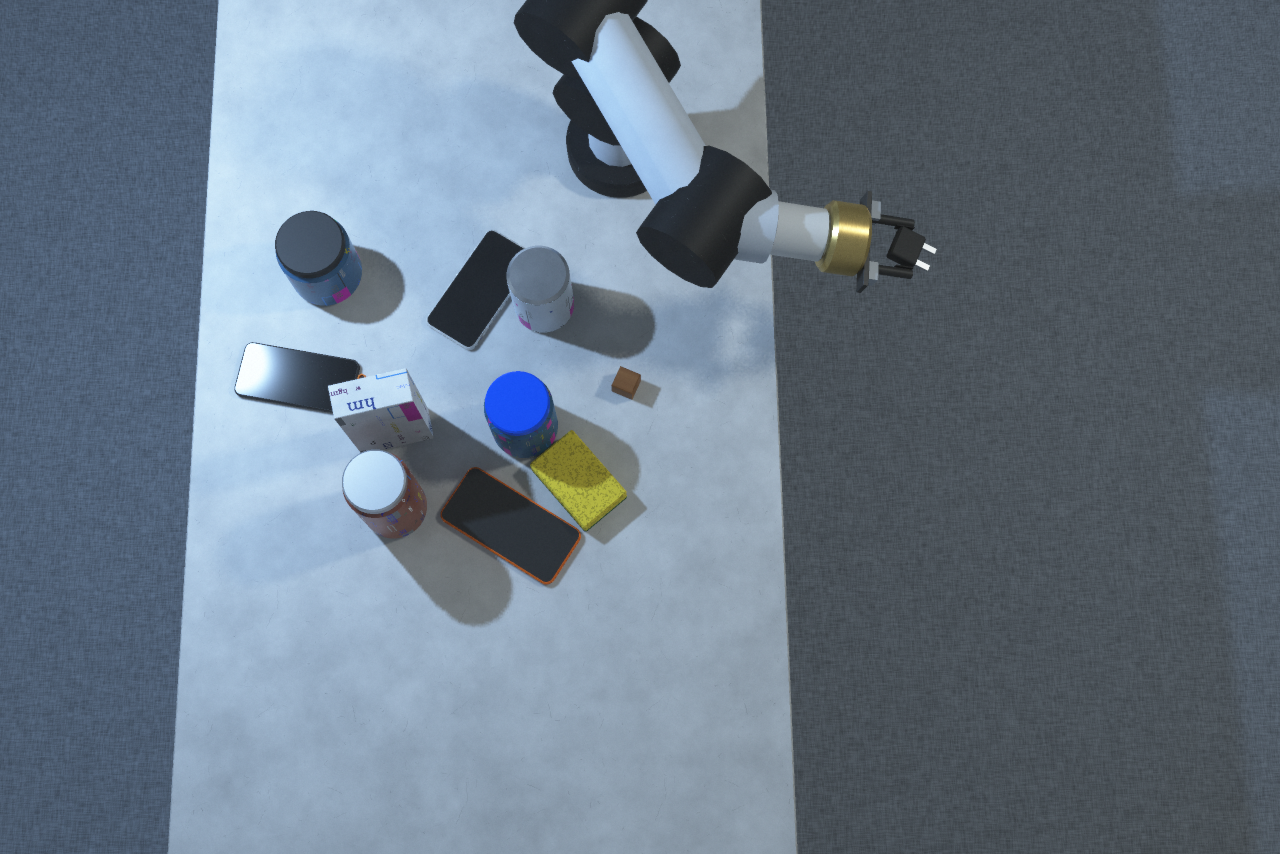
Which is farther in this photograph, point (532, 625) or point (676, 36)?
point (676, 36)

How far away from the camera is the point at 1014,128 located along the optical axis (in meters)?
2.69

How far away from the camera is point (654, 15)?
198.8 centimetres

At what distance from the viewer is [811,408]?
100.83 inches

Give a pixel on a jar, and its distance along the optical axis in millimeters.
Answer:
(521,414), 1734 millimeters

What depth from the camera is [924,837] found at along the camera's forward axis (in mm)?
2381

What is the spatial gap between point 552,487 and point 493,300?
9.98 inches

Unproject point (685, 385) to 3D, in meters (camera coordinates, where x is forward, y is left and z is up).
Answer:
(1.858, -0.055, 0.051)

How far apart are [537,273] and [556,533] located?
1.007 ft

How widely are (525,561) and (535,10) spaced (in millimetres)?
627

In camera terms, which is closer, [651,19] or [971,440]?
[651,19]

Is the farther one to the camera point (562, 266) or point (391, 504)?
point (562, 266)

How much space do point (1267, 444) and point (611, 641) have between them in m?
1.33

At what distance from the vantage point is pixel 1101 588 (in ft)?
8.13

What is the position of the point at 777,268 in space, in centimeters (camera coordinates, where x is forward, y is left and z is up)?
(262.6, -23.7, 27.3)

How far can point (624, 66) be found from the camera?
5.270ft

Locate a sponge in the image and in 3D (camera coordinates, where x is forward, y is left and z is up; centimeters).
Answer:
(578, 480), at (180.1, 7.3, -6.3)

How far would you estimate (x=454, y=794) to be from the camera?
1737mm

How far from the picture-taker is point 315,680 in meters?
1.77
